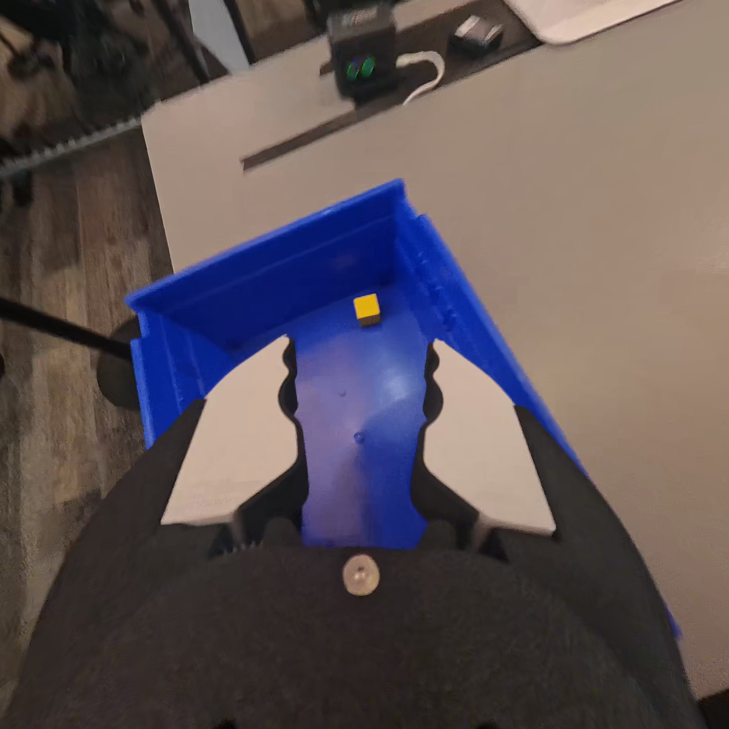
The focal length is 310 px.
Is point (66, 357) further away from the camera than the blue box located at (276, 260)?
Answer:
Yes
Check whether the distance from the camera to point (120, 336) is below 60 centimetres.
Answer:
No
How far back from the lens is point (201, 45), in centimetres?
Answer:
Approx. 162.5 centimetres
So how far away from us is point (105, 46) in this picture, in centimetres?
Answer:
Approx. 161.5 centimetres
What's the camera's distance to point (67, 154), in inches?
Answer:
Approx. 62.4 inches
